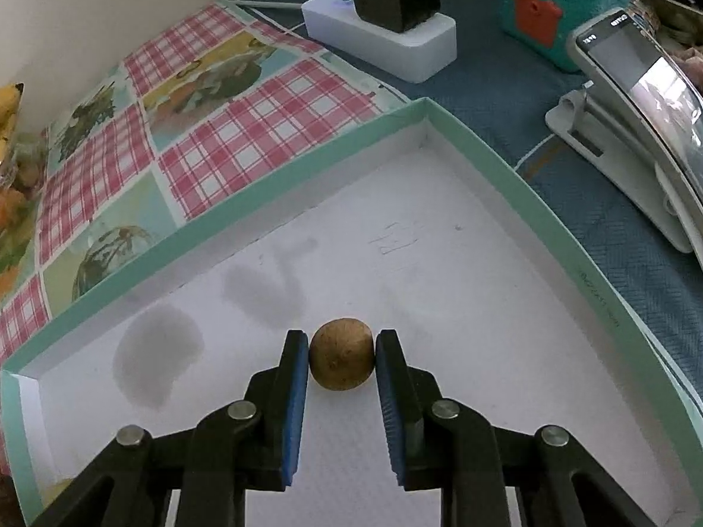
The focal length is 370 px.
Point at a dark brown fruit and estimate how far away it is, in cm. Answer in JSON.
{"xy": [343, 347], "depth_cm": 11.6}
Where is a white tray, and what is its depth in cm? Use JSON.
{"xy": [396, 227], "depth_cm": 16.1}
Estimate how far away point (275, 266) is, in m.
0.165
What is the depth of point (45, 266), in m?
0.200
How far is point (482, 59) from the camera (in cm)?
20.6
